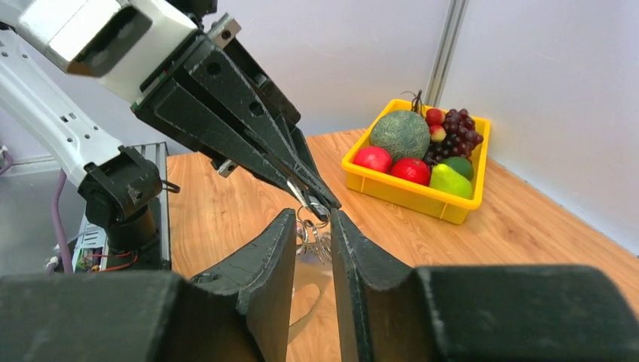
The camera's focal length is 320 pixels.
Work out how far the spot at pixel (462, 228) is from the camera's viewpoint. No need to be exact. ~562 millimetres
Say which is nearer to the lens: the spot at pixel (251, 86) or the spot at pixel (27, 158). the spot at pixel (251, 86)
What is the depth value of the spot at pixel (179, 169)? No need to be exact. ~662 millimetres
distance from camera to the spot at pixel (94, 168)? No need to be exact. ~377 millimetres
